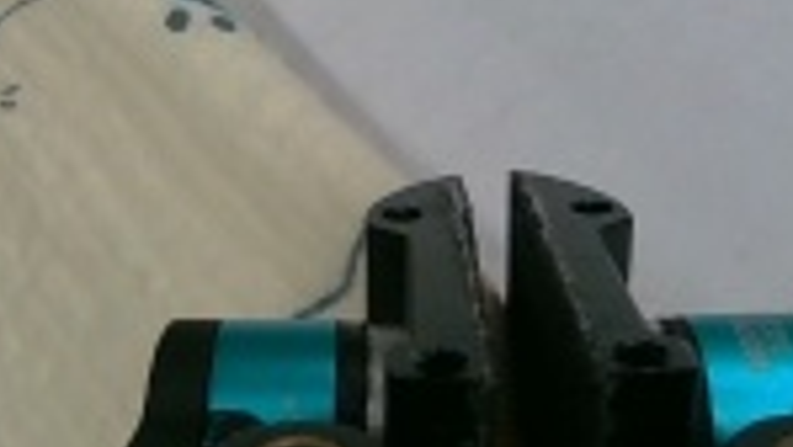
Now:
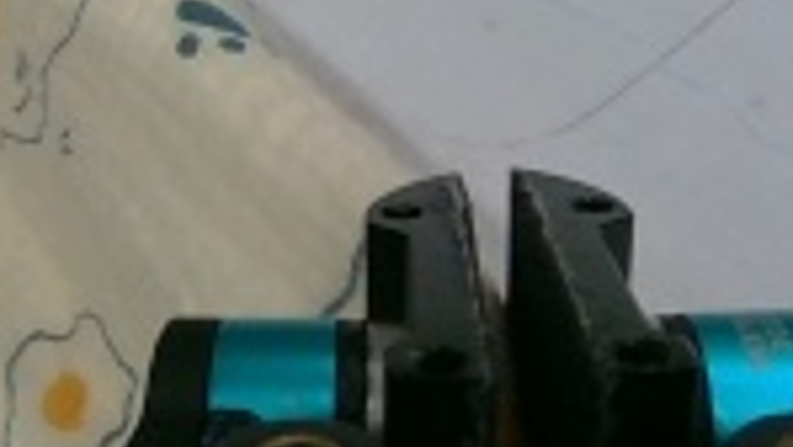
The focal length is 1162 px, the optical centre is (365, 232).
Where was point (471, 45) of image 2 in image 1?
out of view
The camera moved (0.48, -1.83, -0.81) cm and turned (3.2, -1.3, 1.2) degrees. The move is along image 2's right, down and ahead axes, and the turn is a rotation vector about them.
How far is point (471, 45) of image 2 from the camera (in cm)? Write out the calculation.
Match in image 1: out of view, so can't triangulate
Estimated depth ≈ 20.7 cm
